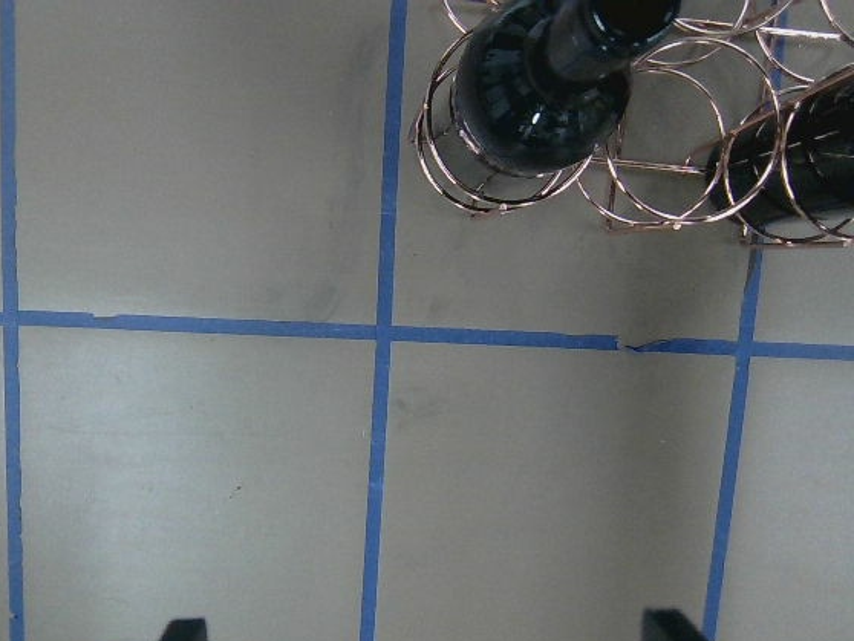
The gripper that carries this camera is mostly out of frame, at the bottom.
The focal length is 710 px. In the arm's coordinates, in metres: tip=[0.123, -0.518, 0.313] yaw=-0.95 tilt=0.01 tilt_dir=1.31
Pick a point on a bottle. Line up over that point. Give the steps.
Bottle: pixel (542, 72)
Spot straight below the gripper: (391, 415)
Offset right in the image ≈ 0.054 m
Offset up in the image ≈ 0.158 m
Image right, in the arm's axes = (cos(yaw), sin(yaw)) = (cos(-0.95), sin(-0.95)) = (0.582, -0.813)
Image up, in the arm's axes = (-sin(yaw), cos(yaw)) = (0.813, 0.582)
Move = offset right × image right + offset up × image up = 0.054 × (0.582, -0.813) + 0.158 × (0.813, 0.582) = (0.160, 0.048) m
New position = tip + move = (0.123, -0.518) + (0.160, 0.048) = (0.283, -0.470) m
Distance to move = √(0.160² + 0.048²) = 0.167 m
Lined up before moving (within 0.02 m)? 0.167 ≥ 0.02, so no
